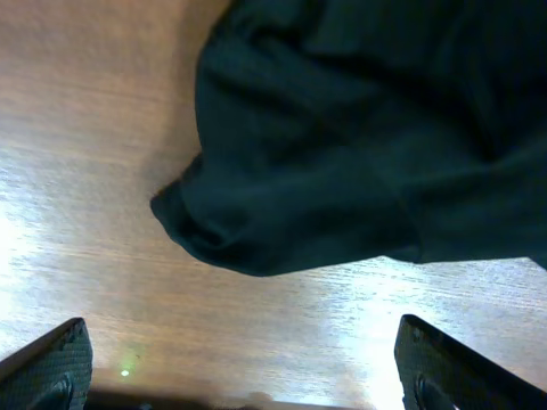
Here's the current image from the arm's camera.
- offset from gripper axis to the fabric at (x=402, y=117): 3.4 in to the right, 1.0 in up
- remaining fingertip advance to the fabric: 5.3 in
